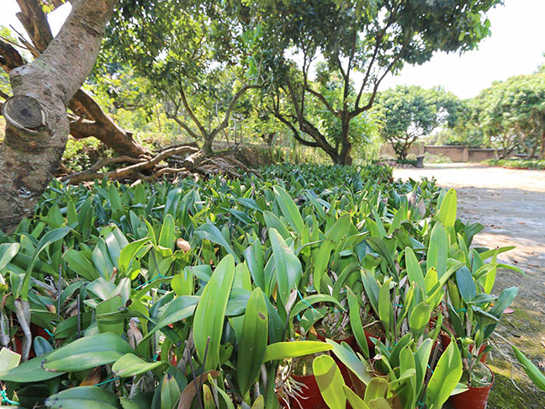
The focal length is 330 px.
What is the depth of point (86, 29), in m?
2.759
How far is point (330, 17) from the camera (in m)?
5.227
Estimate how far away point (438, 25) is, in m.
5.214
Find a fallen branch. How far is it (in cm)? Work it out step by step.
Position in the image: (129, 168)
Edge pixels: (61, 180), (196, 150)
Apparent span = sqrt((196 - 61)**2 + (180 - 150)**2) = 138 px
Real span ~ 178.7 cm
Depth = focal length * real span / apparent span = 330 * 178.7 / 138 = 427.3 cm
